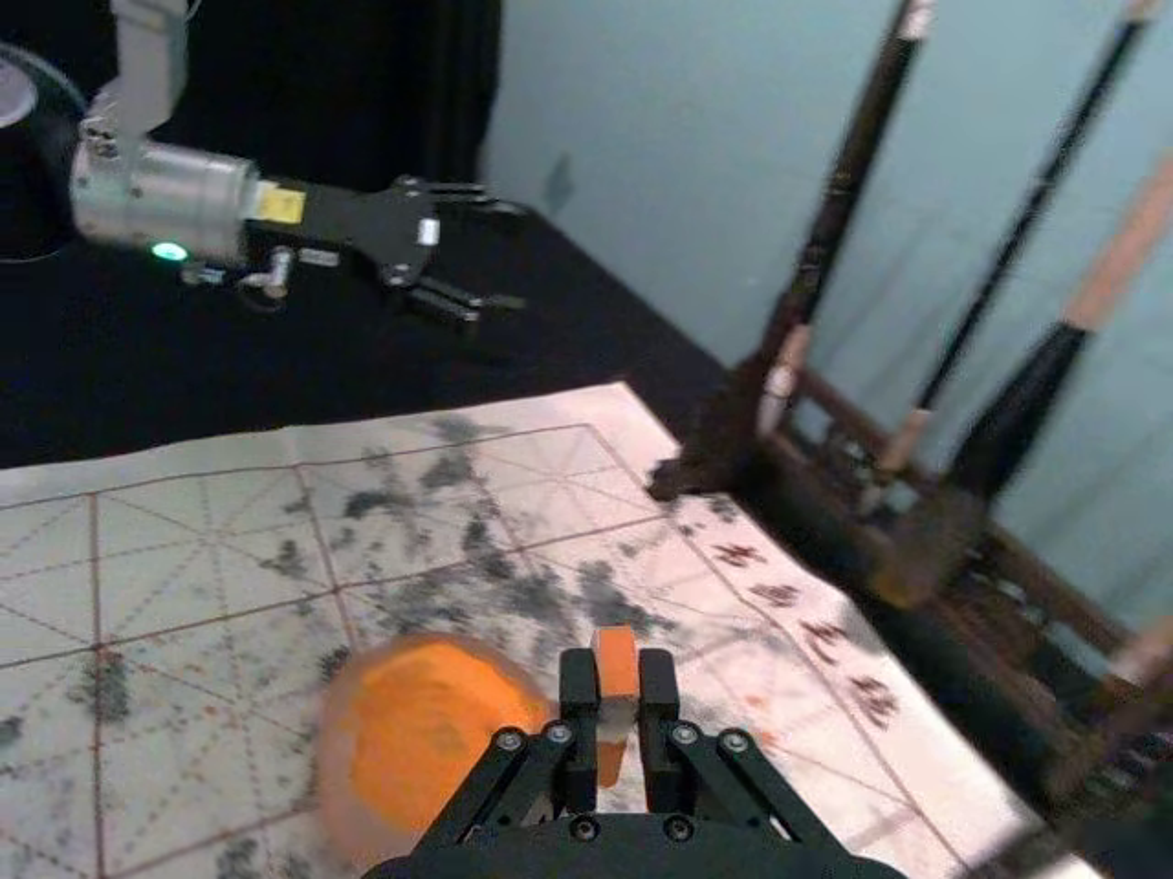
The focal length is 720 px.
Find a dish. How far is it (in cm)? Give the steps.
Pixel: (426, 738)
Edge pixels: (318, 808), (491, 650)
Size in the image = √((491 - 318)² + (808 - 650)²) = 234 px
Actual size ≈ 8.9 cm
Distance from the camera = focal length · actual size / size in the image = 720 · 8.9 / 234 = 27.4 cm
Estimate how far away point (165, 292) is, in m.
0.54
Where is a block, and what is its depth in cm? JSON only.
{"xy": [618, 693], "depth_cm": 14.7}
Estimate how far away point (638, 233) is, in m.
0.70
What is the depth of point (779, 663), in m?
0.35
